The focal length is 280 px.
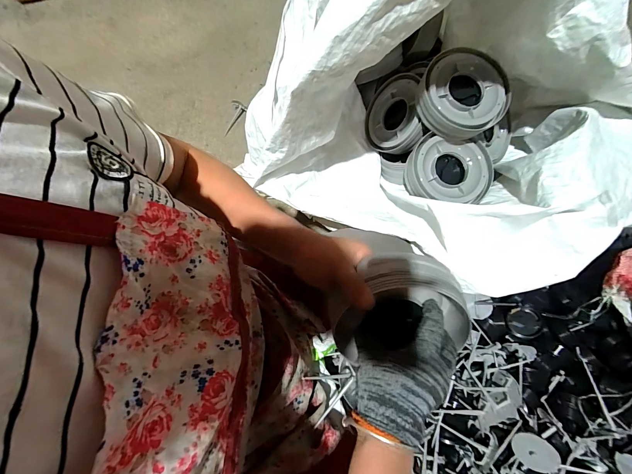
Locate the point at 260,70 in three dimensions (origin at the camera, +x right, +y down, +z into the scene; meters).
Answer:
(-0.207, -0.617, 1.030)

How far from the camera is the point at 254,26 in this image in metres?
1.129

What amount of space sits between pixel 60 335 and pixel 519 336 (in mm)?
774

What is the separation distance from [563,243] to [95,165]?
59.1cm

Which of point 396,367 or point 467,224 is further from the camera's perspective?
point 467,224

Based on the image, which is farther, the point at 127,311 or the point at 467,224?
the point at 467,224

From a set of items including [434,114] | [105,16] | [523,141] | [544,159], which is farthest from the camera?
[105,16]

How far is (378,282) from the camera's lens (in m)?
0.289

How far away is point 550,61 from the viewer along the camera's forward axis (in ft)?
1.437

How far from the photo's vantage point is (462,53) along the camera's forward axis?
516 mm

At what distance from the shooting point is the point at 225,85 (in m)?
1.023

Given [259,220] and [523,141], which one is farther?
[523,141]

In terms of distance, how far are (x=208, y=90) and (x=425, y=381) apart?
1142mm

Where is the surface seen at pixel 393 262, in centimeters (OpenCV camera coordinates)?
(8.4, 2.8, 30.2)

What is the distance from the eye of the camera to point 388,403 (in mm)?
241

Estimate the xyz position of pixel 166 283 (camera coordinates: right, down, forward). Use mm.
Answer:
(-118, 37, 220)

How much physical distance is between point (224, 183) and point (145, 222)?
151mm

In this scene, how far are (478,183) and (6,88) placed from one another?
24.80 inches

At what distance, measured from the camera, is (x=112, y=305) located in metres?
0.172

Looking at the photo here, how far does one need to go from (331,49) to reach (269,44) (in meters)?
0.939

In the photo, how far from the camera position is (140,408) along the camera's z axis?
172 mm

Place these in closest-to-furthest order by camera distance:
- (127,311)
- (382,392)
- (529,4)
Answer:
(127,311) → (382,392) → (529,4)

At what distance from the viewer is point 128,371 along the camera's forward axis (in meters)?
0.179
